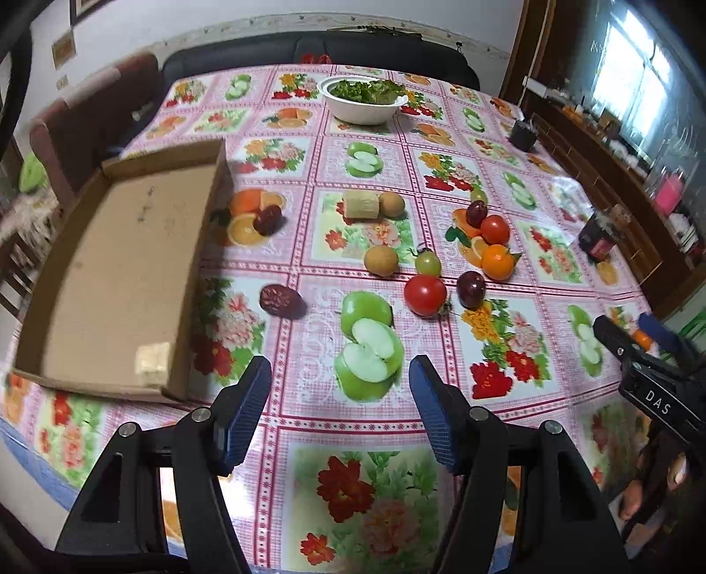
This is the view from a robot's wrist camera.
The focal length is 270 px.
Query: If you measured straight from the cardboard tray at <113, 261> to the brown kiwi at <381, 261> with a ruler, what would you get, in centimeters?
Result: around 26.4 cm
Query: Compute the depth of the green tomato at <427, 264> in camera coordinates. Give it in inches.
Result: around 8.5 in
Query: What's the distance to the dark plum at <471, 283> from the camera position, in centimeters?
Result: around 20.2 cm
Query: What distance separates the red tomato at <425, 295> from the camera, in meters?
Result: around 0.191 m
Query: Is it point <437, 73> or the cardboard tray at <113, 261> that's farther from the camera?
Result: point <437, 73>
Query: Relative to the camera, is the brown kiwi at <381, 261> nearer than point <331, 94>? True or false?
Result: true
